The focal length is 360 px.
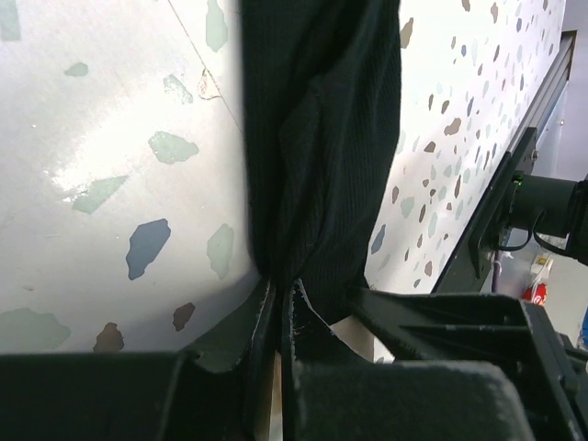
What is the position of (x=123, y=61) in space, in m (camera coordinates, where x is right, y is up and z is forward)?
(-0.045, 0.041, 0.090)

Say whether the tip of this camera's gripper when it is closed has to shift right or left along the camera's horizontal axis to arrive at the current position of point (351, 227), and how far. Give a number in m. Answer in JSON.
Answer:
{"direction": "right", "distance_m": 0.032}

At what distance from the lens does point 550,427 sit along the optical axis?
107 millimetres

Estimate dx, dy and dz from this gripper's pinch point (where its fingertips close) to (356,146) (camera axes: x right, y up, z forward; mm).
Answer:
(33, 59, 11)

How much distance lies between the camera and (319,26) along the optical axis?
0.13 m

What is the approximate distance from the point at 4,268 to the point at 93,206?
0.02 metres

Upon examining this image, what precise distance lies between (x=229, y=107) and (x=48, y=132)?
0.172 feet

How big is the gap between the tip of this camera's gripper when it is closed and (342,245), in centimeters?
3.7

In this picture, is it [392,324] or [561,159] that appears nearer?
[392,324]

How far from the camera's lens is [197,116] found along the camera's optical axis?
4.30 inches

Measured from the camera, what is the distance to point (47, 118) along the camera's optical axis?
8.1 centimetres

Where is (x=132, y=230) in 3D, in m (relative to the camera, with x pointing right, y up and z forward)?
(-0.048, -0.002, 0.103)

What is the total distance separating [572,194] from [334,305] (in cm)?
32.5

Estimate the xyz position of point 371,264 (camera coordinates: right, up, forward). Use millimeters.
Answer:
(44, -25, 221)

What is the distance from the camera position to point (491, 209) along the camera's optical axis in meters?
0.37

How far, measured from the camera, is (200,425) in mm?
40

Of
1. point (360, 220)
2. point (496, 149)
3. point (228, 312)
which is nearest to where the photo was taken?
point (228, 312)

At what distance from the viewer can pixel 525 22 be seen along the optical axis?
339 mm

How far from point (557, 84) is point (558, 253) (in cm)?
29.5

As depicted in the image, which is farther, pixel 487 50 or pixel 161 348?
pixel 487 50

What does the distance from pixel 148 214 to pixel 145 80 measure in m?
0.04

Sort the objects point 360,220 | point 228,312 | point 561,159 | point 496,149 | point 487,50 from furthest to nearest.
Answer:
point 561,159 → point 496,149 → point 487,50 → point 360,220 → point 228,312

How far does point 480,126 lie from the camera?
12.37 inches

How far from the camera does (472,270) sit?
0.39 meters

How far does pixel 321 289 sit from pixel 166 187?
0.09m

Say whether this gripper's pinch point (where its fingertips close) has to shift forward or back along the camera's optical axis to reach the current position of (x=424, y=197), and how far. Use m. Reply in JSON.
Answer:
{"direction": "forward", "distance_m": 0.110}

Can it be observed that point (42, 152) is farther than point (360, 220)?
No
